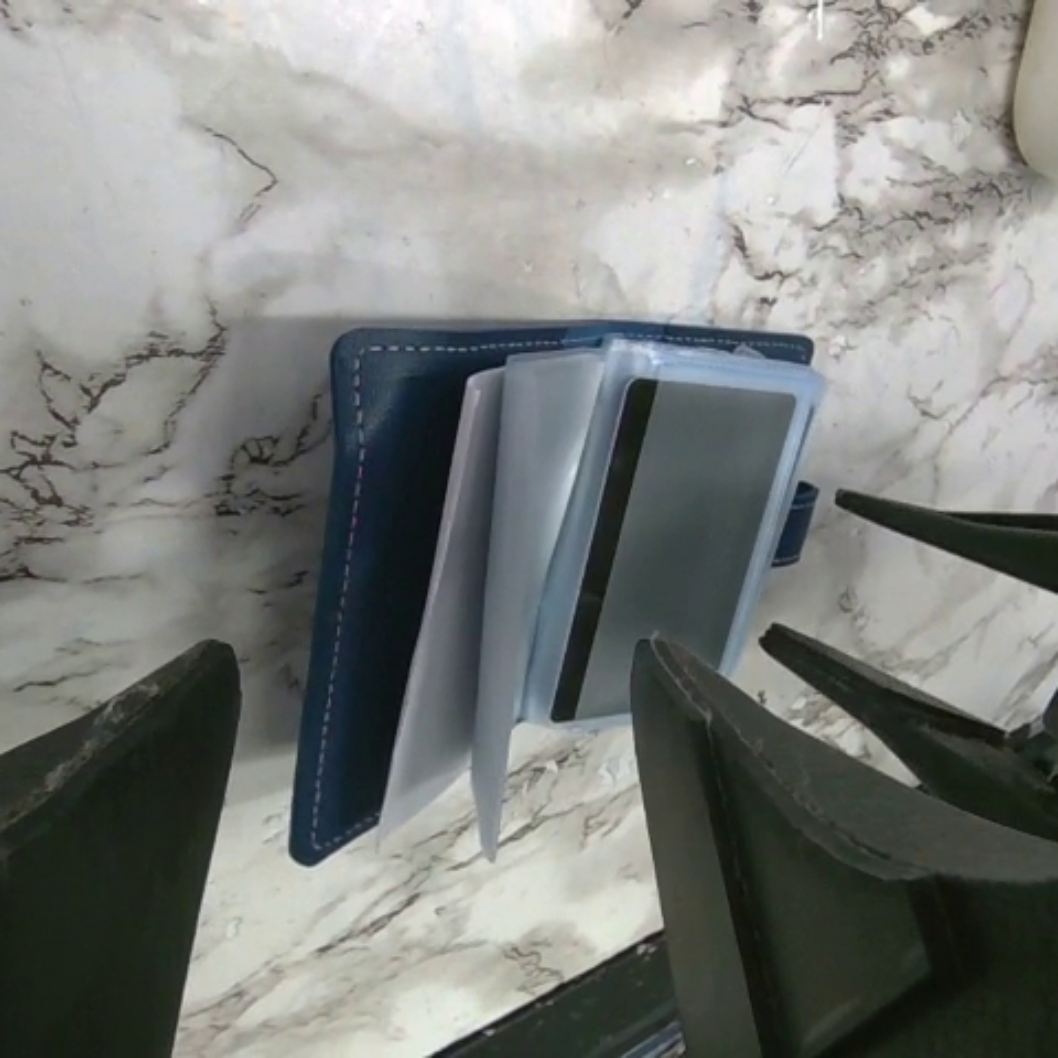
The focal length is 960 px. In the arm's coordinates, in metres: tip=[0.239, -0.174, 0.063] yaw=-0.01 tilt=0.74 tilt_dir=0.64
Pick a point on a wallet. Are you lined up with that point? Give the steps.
Wallet: pixel (536, 490)
Going straight down, the gripper lands at: (364, 602)
Error right in the image ~ 0.044 m
Error up in the image ~ 0.008 m
Image right, in the arm's axes = (cos(yaw), sin(yaw)) = (cos(-0.01), sin(-0.01)) = (1.000, -0.010)
Image up, in the arm's axes = (-sin(yaw), cos(yaw)) = (0.010, 1.000)
Move = error right * image right + error up * image up = 0.044 * (1.000, -0.010) + 0.008 * (0.010, 1.000) = (0.044, 0.008) m
New position = tip + move = (0.239, -0.174) + (0.044, 0.008) = (0.283, -0.166) m
Length of the move = sqrt(0.044**2 + 0.008**2) = 0.045 m
Lined up (within 0.02 m)? 0.045 >= 0.02, so no
